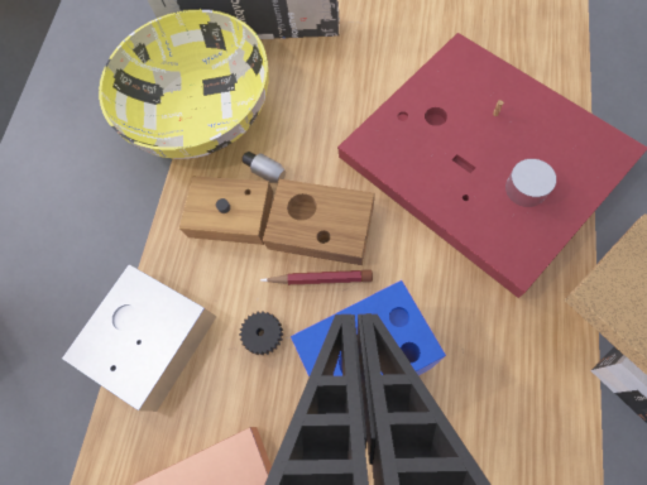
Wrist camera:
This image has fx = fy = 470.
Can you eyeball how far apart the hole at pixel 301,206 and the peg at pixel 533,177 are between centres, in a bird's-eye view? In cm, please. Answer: 18.4cm
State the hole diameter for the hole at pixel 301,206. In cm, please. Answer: 2.5cm
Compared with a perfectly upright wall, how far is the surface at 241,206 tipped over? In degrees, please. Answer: 90°
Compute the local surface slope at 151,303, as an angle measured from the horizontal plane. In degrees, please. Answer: 0°
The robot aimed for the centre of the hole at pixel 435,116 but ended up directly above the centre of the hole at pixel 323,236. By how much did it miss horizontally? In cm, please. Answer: 15.0cm
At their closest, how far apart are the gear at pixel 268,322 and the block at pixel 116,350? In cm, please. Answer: 2.5cm
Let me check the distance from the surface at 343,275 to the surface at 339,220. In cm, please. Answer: 4.6cm
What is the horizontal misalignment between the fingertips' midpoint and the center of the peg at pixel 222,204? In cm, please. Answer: 18.5cm
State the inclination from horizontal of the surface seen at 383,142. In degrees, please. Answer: 0°
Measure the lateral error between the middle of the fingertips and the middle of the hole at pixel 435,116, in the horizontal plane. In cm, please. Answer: 23.8cm
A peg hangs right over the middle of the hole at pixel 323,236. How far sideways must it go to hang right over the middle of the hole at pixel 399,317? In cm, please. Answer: 9.5cm
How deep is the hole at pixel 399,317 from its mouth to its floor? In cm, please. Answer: 0.5cm
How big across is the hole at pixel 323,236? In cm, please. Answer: 1.2cm
